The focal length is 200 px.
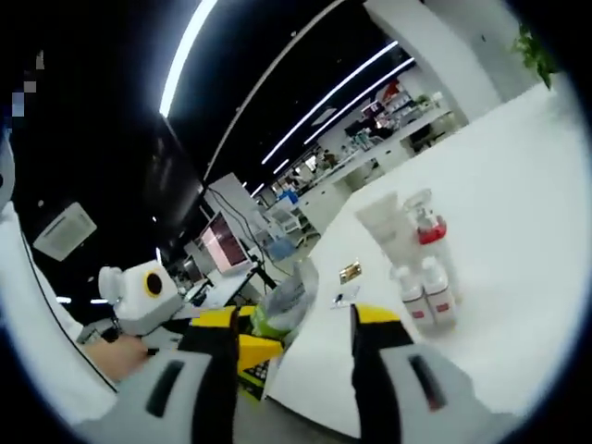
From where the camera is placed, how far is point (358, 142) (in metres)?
4.365

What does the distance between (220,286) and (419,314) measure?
0.806 metres

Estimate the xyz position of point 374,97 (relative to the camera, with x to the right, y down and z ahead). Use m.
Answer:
(2.232, -3.454, 4.288)

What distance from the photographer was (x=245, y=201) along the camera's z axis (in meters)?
4.825

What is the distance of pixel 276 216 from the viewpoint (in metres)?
3.861

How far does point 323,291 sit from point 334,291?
0.151 ft

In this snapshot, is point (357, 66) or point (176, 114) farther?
point (357, 66)

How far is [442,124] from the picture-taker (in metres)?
2.028

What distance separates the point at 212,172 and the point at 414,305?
16.476 feet

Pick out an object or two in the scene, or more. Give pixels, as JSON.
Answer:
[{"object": "white table", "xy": [518, 240]}]

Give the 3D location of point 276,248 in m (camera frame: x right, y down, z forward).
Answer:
(-0.364, 0.546, 3.836)

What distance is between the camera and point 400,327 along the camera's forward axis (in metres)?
0.069

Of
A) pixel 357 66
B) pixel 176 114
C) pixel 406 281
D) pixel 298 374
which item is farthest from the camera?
pixel 357 66

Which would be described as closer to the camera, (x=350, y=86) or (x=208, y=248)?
(x=208, y=248)

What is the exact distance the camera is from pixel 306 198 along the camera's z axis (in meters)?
3.337

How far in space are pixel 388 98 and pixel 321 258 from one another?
5.425 m

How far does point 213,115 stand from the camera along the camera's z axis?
2540 mm

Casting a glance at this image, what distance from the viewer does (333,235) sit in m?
0.824
